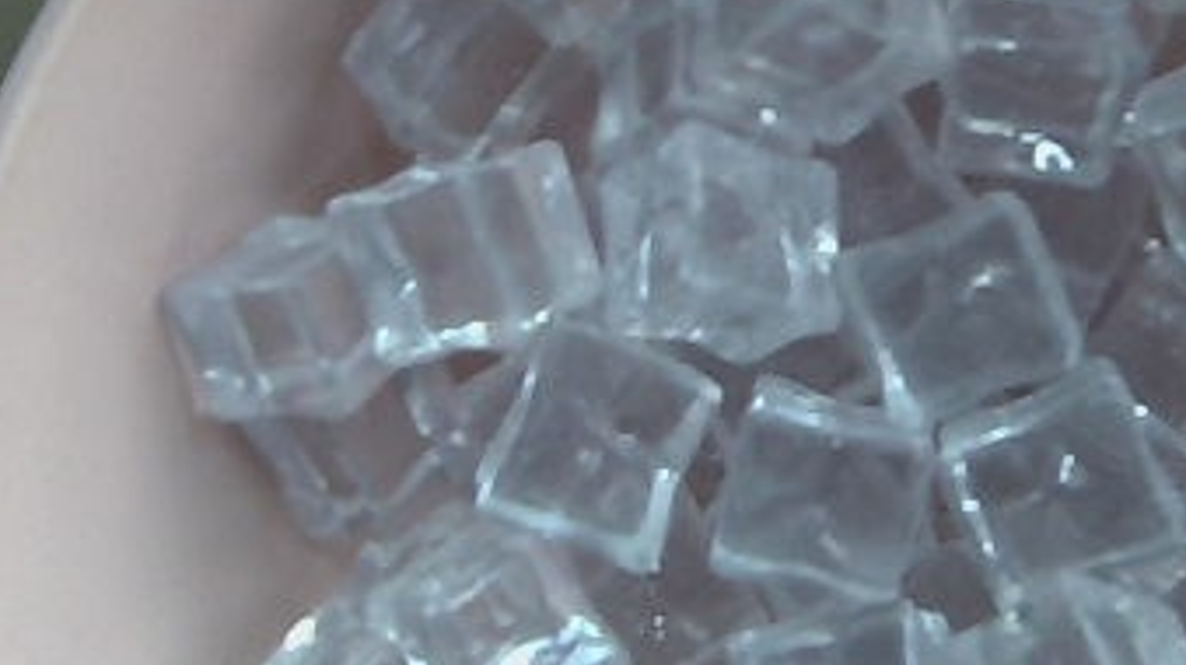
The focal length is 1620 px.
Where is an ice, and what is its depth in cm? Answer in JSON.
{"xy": [470, 253], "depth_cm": 19.5}
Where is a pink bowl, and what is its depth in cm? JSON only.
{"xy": [103, 558], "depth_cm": 18.9}
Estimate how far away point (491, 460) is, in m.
0.20
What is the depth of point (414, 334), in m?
0.20
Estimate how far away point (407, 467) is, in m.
0.21
